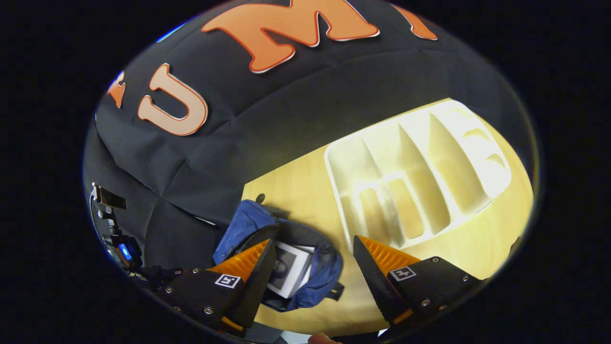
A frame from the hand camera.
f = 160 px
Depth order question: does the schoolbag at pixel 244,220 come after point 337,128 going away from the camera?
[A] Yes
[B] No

B

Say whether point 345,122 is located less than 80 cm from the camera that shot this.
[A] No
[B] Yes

B

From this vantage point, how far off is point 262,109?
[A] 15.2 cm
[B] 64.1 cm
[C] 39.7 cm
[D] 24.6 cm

C

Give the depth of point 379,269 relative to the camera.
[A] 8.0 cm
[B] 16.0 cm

A

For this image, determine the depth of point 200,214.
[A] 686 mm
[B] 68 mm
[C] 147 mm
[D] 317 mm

A

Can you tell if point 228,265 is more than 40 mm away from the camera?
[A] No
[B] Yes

B

